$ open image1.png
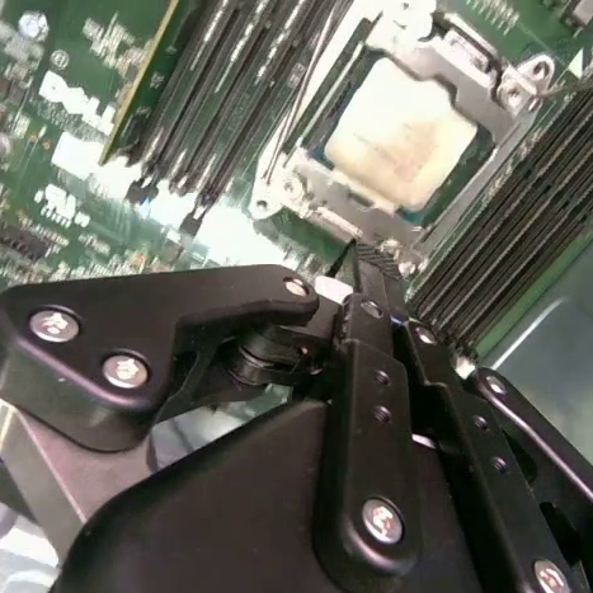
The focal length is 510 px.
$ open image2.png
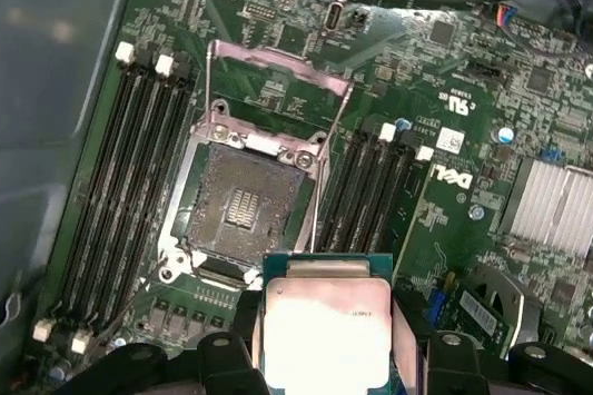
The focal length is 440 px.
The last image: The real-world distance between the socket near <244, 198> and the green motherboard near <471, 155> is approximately 0.13 m.
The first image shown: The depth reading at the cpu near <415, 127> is 0.18 m.
